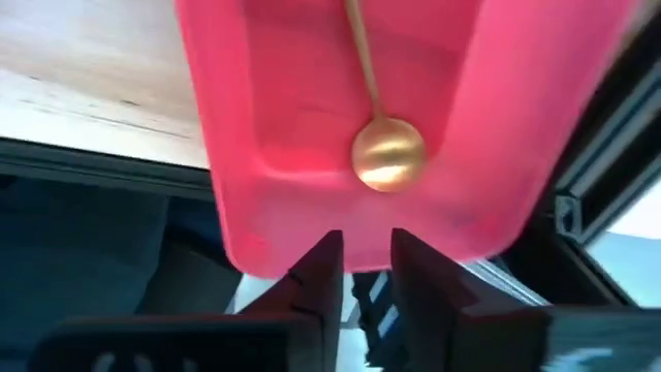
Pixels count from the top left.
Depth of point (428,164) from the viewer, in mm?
197 mm
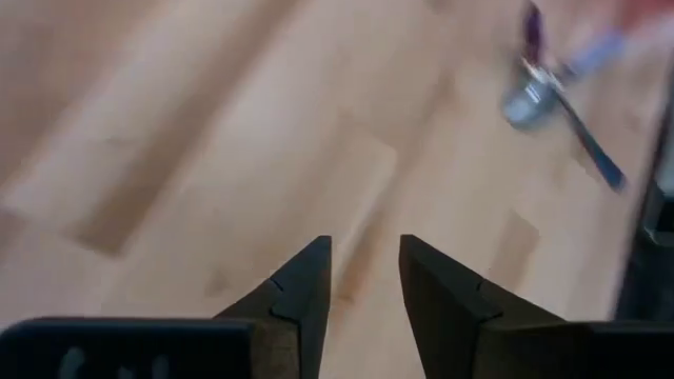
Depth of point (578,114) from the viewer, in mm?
272 mm
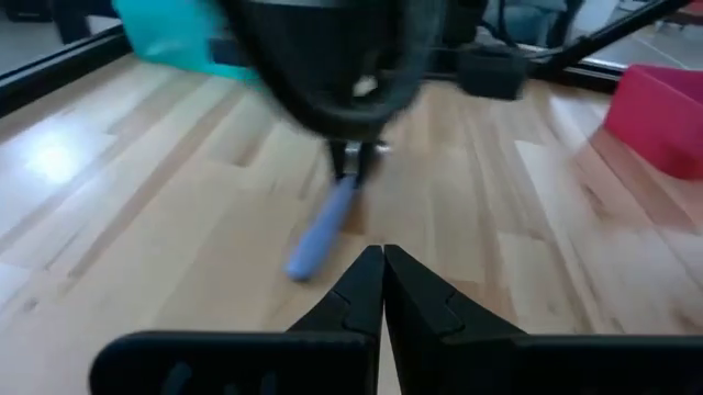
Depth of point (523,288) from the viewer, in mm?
211 mm
